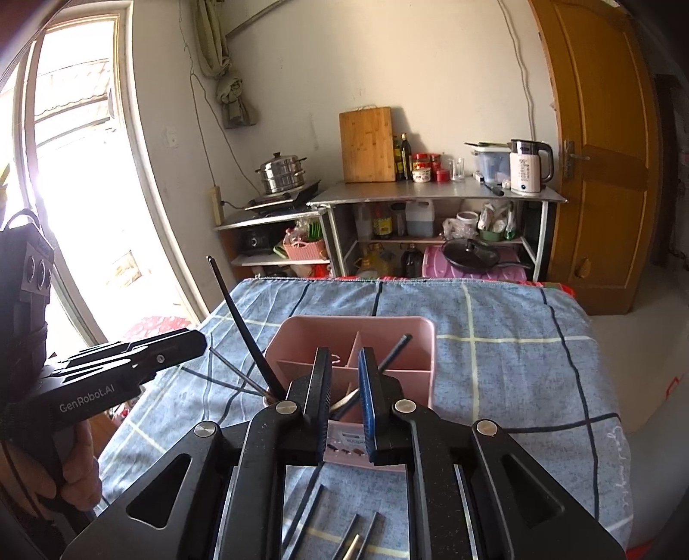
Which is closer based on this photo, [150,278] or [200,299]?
[200,299]

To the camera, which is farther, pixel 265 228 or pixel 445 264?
pixel 265 228

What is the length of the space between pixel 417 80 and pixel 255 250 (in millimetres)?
1407

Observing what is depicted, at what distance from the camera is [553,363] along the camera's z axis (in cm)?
28.0

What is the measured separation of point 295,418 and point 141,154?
1.526m

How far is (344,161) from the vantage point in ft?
4.706

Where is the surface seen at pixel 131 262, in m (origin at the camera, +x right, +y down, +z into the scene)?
(-3.212, -0.402, 3.085)

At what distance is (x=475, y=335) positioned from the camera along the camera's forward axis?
1.219ft

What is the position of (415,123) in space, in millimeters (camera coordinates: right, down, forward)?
(407, -922, 1230)

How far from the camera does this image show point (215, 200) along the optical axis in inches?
53.72

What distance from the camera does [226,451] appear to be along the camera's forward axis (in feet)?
0.205

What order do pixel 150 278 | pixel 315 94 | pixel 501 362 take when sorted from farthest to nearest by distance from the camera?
1. pixel 150 278
2. pixel 315 94
3. pixel 501 362

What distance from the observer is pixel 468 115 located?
1.095m

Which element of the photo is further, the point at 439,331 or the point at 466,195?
the point at 466,195

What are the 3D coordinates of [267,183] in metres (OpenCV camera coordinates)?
(-0.421, -0.591, 1.354)

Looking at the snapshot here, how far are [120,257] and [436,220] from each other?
4.102 m

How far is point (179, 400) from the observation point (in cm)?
35.6

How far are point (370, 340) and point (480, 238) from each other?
1319mm

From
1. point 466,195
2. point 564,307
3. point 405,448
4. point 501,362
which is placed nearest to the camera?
point 405,448

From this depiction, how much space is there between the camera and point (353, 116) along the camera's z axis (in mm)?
1283

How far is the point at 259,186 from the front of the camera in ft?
5.714

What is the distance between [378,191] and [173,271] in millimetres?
1194
